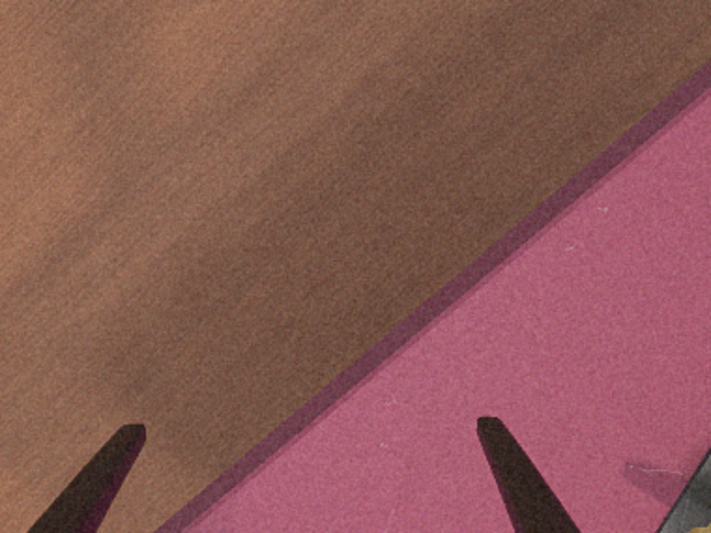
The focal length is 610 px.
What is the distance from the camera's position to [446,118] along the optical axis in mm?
881

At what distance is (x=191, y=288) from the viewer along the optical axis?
3.100ft

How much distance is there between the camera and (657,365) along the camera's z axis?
0.262 metres

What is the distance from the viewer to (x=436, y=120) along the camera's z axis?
0.882 metres

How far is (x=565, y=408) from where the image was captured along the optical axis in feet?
0.876

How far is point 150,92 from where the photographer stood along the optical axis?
0.862m

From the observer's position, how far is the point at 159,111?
2.853 ft

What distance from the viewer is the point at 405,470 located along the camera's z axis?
0.897ft
